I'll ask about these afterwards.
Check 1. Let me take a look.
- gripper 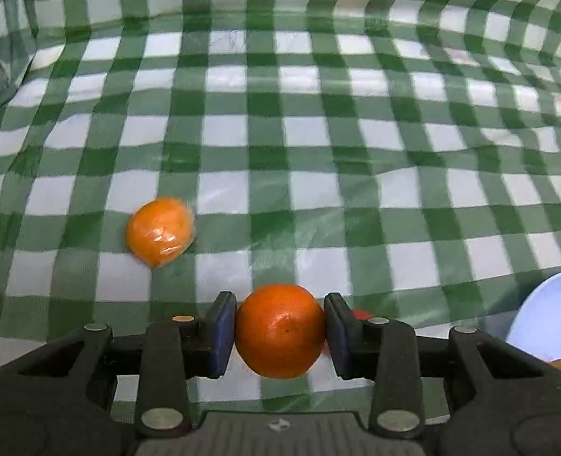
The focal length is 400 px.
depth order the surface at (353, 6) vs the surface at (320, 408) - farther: The surface at (353, 6).
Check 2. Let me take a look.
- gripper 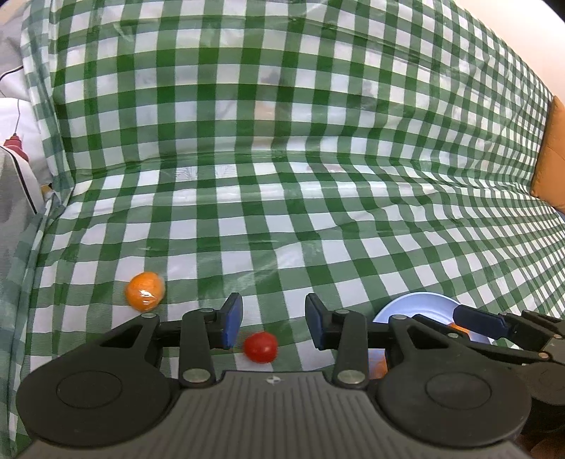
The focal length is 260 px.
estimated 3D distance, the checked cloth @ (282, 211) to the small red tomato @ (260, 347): 190 millimetres.
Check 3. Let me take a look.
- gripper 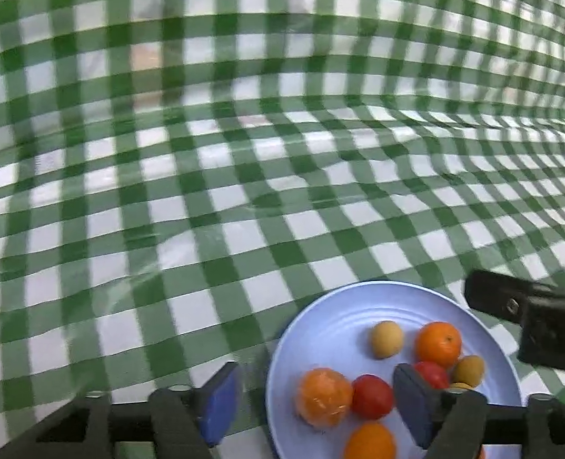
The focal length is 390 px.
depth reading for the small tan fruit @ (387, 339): 263 millimetres.
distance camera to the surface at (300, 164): 418 millimetres.
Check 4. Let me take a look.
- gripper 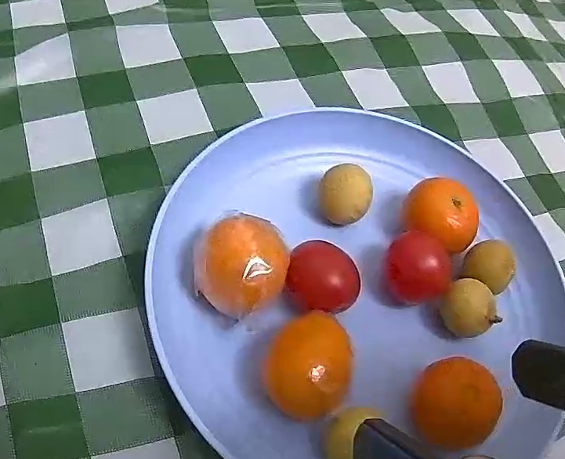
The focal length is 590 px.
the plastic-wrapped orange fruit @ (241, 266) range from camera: 218 millimetres.
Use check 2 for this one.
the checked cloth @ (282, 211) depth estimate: 350 millimetres.
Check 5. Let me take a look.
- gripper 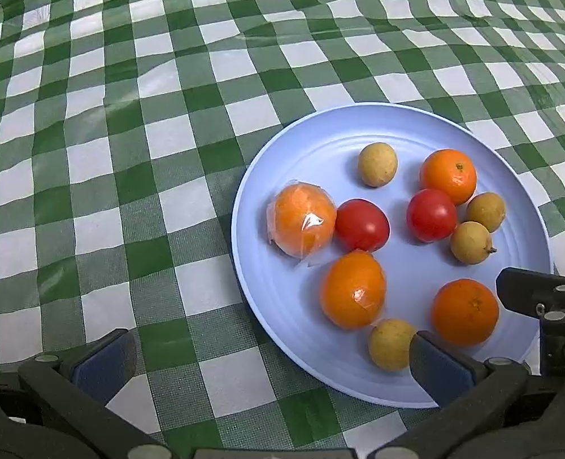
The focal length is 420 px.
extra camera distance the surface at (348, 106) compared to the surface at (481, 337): 68 millimetres.
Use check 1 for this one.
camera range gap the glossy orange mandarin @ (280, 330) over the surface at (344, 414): 69 millimetres.
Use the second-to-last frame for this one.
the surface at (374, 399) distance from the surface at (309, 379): 42 millimetres.
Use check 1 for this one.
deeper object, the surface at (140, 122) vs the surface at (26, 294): The surface at (140, 122).
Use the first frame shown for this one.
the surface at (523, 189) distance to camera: 287 millimetres.
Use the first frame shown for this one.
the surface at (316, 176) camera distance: 269 millimetres.
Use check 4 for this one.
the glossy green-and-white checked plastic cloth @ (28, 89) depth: 281 millimetres.
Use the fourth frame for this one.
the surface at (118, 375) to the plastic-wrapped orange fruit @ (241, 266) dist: 64 millimetres.
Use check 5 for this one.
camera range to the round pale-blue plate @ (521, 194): 244 millimetres.
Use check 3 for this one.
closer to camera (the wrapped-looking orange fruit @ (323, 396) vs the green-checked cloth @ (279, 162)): The wrapped-looking orange fruit.
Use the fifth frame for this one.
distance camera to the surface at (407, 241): 245 millimetres.
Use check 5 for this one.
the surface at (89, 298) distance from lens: 220 millimetres.
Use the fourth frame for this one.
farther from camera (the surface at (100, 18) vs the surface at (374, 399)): The surface at (100, 18).
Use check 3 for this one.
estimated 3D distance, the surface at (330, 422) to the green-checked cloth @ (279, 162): 274 millimetres.
